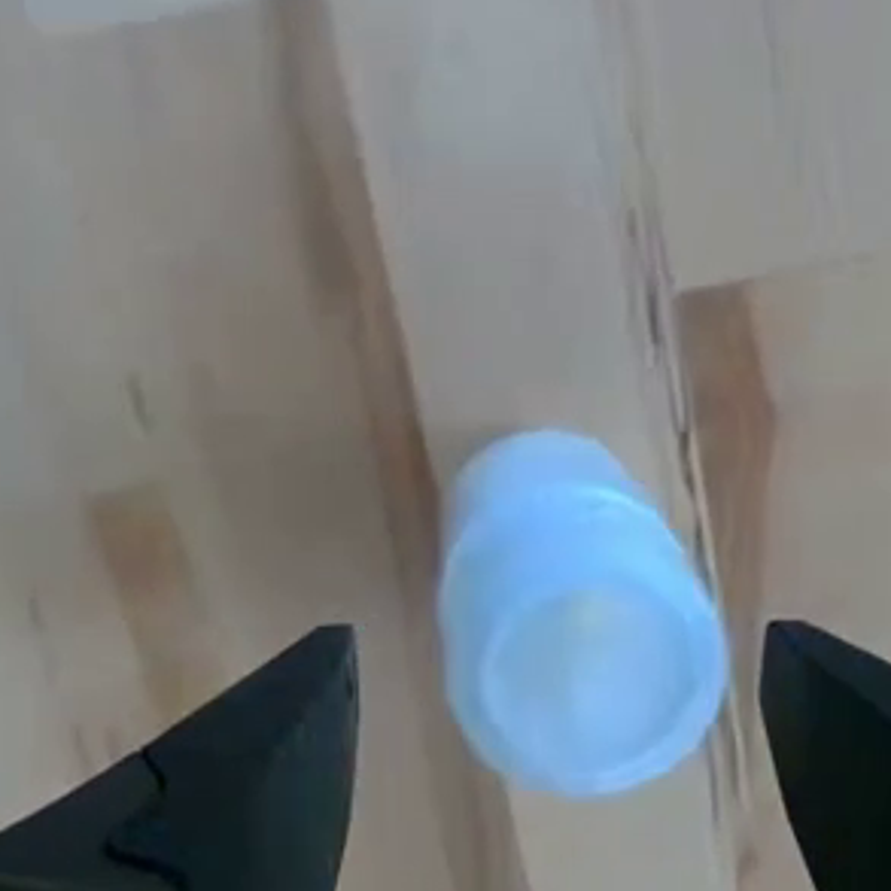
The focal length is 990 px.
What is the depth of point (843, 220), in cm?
15.2
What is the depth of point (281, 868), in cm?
7.7
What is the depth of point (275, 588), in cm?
16.5
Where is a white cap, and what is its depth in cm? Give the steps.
Position in the image: (579, 615)
Endpoints: (439, 614), (716, 614)
Span in pixels = 716 - 439 = 277 px
True span ≈ 3.1 cm
Distance = focal length × true span / span in pixels = 990 × 3.1 / 277 = 11.1 cm
